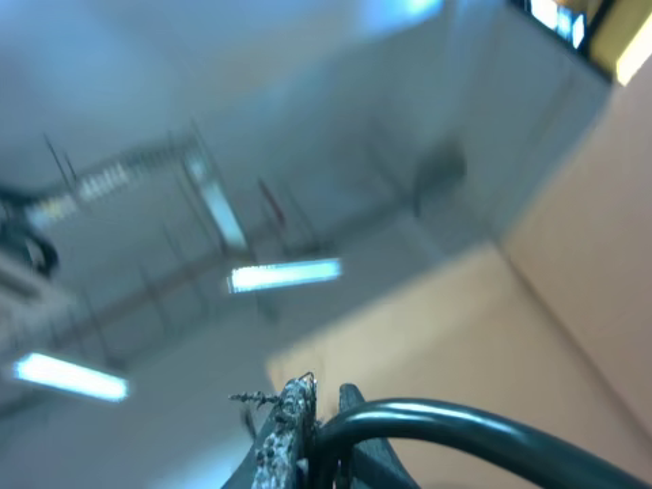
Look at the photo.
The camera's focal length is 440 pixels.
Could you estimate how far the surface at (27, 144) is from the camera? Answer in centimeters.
I'd say 240 centimeters.
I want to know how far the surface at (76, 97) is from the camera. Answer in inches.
I'd say 92 inches.
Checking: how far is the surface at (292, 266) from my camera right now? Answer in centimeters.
Estimated at 384 centimeters.
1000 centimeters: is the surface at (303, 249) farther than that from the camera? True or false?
False.
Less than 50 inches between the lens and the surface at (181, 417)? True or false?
False.
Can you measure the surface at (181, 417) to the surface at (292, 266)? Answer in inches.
57 inches
